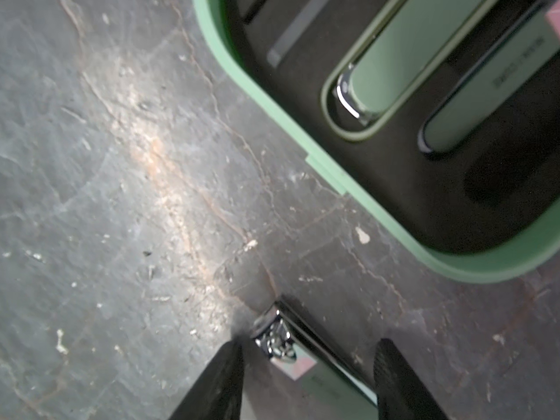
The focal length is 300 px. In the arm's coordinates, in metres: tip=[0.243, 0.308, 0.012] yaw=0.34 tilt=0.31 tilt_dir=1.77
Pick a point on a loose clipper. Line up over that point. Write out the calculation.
Loose clipper: pixel (306, 370)
Going straight down, the gripper lands at: (311, 365)
Offset right in the picture ~ -0.002 m
Offset up in the picture ~ -0.002 m
Picture right, in the arm's axes = (cos(yaw), sin(yaw)) = (cos(0.34), sin(0.34)) = (0.943, 0.333)
Picture up, in the arm's axes = (-sin(yaw), cos(yaw)) = (-0.333, 0.943)
Move = offset right * picture right + offset up * picture up = -0.002 * (0.943, 0.333) + (-0.002) * (-0.333, 0.943) = (-0.001, -0.003) m
Goal = tip + move = (0.243, 0.308) + (-0.001, -0.003) = (0.242, 0.305) m
Length of the move = sqrt((-0.001)**2 + (-0.003)**2) = 0.003 m
Lined up before the move (within 0.02 m)? 0.003 < 0.02, so yes
